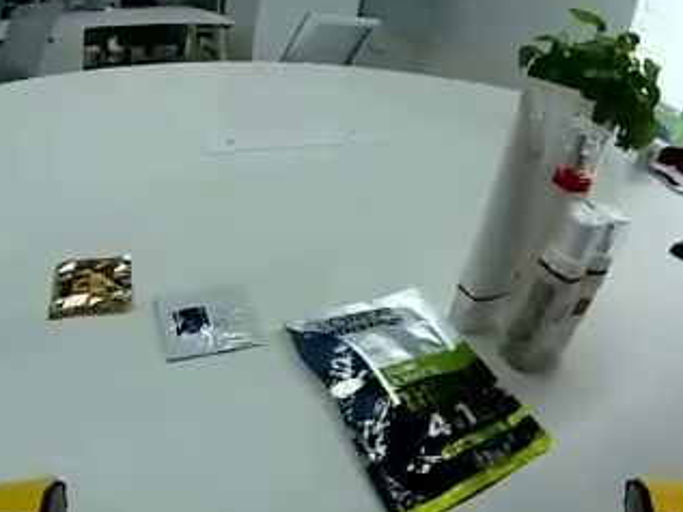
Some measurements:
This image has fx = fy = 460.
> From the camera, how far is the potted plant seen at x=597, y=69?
84.0 centimeters
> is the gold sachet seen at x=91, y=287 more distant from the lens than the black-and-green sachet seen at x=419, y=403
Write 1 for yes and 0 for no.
1
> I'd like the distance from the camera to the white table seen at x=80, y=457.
19.4 centimeters
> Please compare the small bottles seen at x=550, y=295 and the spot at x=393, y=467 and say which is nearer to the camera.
the spot at x=393, y=467
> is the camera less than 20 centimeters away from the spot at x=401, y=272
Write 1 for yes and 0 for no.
0
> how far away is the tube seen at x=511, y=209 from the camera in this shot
27.8 centimeters
